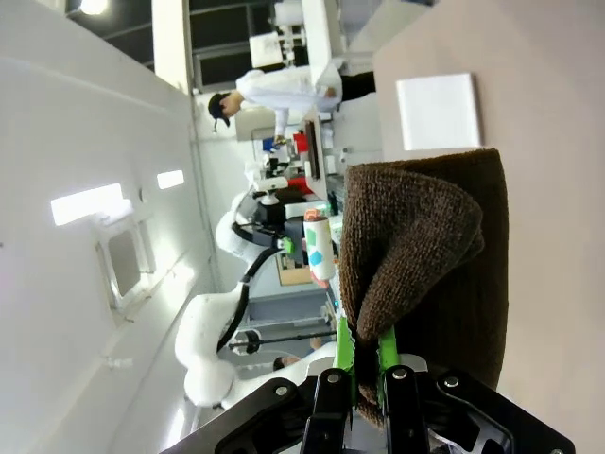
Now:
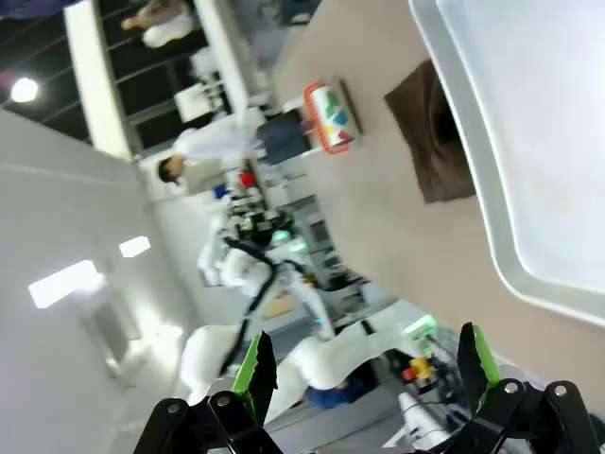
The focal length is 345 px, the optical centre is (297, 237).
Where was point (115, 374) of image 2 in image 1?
[116, 305]
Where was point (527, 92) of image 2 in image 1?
out of view
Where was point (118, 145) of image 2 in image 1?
[178, 75]
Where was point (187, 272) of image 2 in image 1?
[216, 216]
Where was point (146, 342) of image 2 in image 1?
[157, 278]
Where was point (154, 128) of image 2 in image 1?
[219, 66]
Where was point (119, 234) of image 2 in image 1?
[158, 164]
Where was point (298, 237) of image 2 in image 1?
[339, 214]
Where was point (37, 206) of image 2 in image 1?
[78, 119]
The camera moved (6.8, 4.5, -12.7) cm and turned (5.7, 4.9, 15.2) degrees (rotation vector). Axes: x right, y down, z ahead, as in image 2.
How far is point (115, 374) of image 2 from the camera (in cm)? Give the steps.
Match in image 1: (116, 305)
Lens distortion: too large to triangulate
Depth ≈ 233.0 cm
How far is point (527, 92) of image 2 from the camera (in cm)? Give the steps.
Match in image 1: out of view, so can't triangulate
Depth ≈ 23.0 cm
